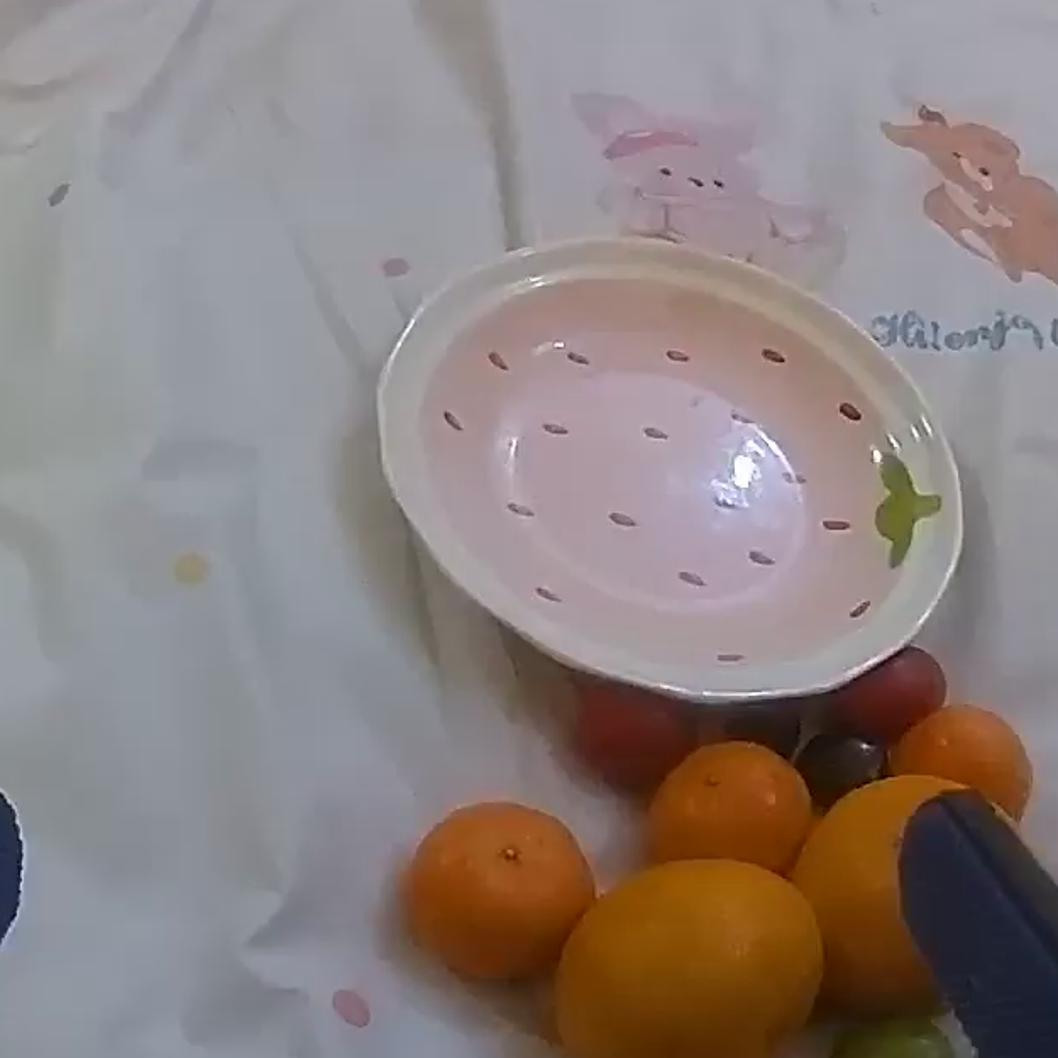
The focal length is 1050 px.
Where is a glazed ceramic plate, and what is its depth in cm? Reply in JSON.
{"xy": [672, 468], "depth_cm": 36.0}
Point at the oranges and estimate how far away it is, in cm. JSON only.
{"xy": [689, 984], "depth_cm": 19.7}
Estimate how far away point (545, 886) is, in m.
0.23
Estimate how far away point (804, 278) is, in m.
0.42
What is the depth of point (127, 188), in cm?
39.0
